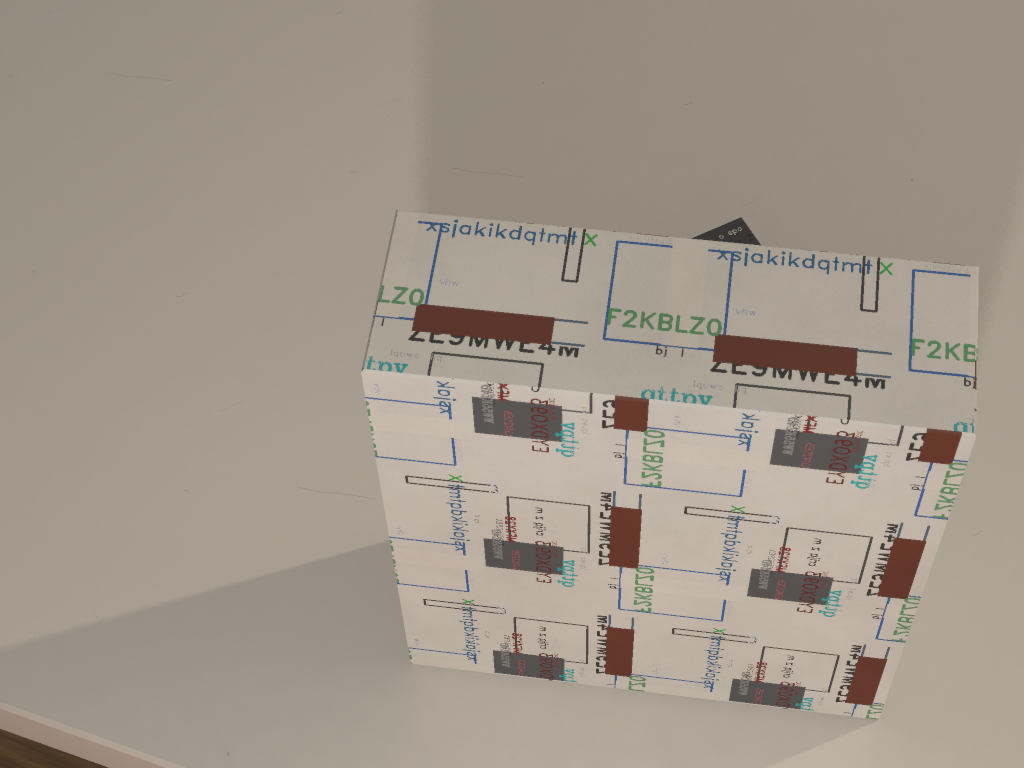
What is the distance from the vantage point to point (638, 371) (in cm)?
56.6

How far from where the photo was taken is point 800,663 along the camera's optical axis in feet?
2.281

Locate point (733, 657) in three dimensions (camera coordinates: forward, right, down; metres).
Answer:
(0.699, 0.080, 0.099)

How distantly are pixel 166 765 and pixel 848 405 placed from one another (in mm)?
315

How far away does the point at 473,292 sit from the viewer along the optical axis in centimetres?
58.2

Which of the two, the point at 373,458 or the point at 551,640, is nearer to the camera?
the point at 551,640

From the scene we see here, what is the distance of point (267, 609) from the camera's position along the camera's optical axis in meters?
0.759

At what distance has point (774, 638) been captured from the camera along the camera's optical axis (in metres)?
0.681

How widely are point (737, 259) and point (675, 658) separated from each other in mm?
183

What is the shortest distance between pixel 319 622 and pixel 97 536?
0.100 m

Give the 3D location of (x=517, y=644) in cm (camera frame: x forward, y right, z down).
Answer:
(71.6, 0.2, 9.6)

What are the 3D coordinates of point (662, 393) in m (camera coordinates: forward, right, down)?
(0.561, 0.044, 0.003)

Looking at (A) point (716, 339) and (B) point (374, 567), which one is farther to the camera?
(B) point (374, 567)

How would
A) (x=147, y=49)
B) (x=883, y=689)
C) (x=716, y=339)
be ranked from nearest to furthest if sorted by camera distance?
1. (x=716, y=339)
2. (x=883, y=689)
3. (x=147, y=49)

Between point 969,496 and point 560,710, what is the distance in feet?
0.618

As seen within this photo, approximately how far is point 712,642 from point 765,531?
3.46 inches

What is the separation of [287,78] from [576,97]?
13.6cm

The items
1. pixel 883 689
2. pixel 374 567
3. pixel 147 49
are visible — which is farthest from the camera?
pixel 147 49

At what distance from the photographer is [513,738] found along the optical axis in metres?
0.728

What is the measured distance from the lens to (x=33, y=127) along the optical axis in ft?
2.933

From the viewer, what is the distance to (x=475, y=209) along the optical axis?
86.2cm

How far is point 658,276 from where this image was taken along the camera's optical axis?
0.584 metres

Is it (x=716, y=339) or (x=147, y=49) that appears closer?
(x=716, y=339)
